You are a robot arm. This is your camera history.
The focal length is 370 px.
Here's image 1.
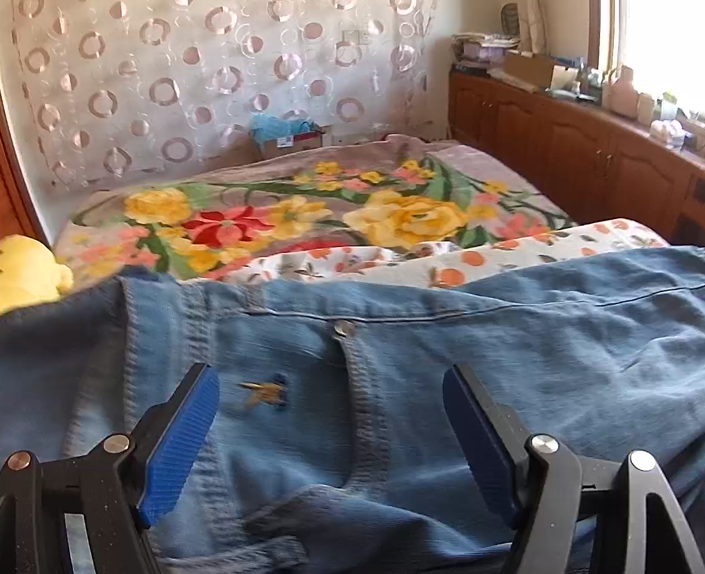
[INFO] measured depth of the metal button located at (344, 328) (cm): 19
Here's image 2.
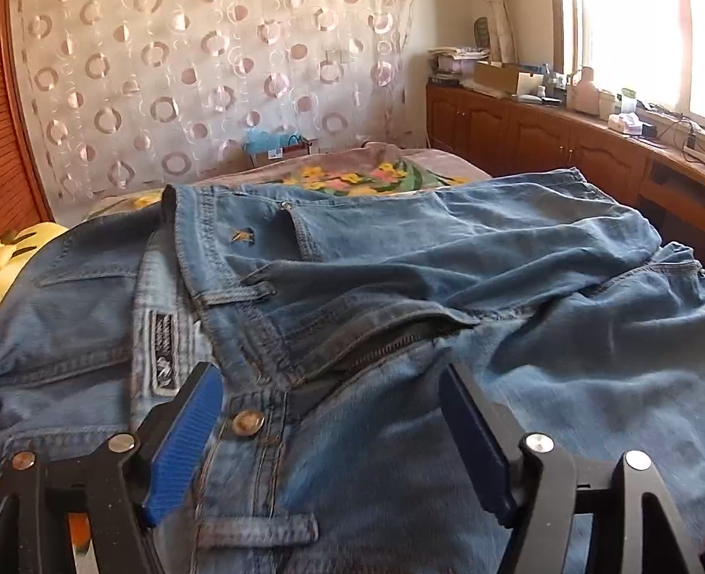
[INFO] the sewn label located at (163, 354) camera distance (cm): 19
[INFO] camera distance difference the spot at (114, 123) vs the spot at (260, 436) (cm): 128
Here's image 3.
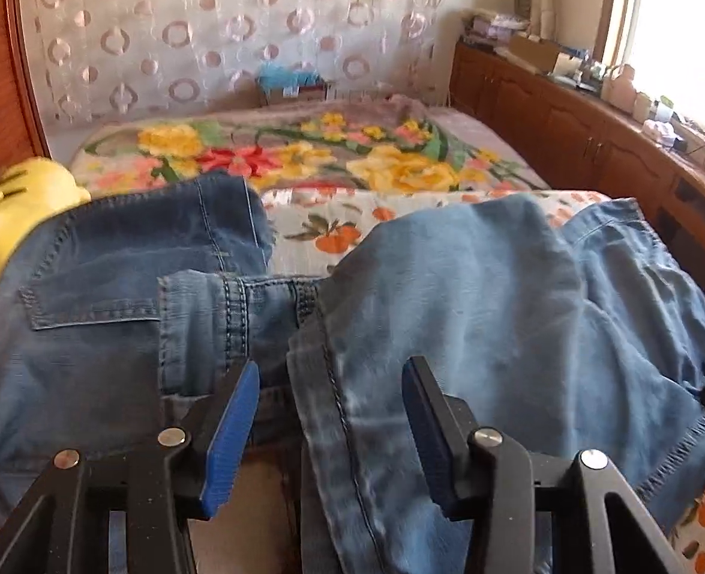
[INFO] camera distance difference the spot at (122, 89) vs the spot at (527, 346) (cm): 120
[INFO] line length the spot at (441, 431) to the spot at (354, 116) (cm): 127
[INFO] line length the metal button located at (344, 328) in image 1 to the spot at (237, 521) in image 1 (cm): 11
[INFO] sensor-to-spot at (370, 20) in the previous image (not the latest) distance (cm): 164
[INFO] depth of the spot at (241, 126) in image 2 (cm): 178
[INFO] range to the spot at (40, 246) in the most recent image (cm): 19
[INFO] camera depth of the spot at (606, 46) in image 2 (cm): 120
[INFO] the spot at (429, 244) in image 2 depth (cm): 32
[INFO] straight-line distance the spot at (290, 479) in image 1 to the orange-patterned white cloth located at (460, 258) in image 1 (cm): 22
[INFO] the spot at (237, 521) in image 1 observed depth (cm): 12
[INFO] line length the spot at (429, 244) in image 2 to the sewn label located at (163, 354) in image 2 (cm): 23
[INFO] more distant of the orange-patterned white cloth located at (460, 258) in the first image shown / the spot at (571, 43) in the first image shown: spot at (571, 43) in the first image shown
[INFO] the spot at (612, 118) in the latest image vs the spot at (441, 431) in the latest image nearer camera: spot at (441, 431) in the latest image
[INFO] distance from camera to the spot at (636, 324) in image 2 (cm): 21
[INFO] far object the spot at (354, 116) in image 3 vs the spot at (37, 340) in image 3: spot at (354, 116) in image 3
